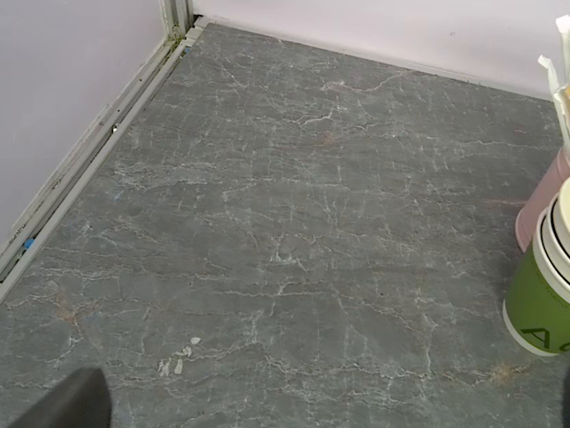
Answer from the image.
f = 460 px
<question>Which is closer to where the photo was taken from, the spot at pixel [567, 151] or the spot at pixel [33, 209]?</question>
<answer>the spot at pixel [567, 151]</answer>
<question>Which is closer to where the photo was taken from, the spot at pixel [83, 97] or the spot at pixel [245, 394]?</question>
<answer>the spot at pixel [245, 394]</answer>
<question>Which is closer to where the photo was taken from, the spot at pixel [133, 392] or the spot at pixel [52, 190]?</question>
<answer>the spot at pixel [133, 392]</answer>
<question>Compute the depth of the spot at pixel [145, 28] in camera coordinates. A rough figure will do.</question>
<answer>628 millimetres</answer>
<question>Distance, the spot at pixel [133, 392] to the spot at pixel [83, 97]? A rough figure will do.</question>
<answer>327 millimetres</answer>
